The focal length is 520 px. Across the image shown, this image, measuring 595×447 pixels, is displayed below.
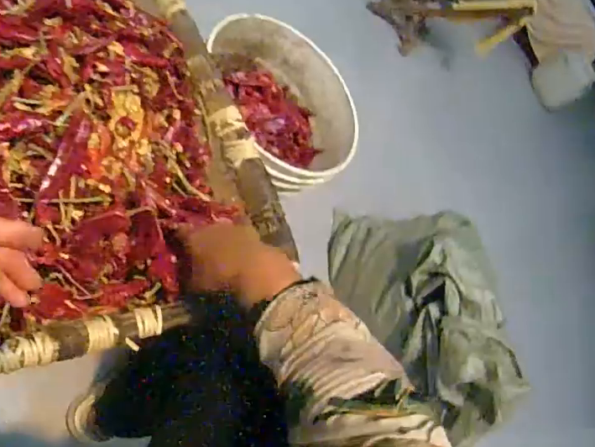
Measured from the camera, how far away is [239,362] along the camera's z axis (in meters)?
0.49

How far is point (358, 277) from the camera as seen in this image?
1.13 meters

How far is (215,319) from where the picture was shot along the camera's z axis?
20.13 inches

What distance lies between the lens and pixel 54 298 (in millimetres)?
482

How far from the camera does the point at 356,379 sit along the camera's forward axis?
0.38 m
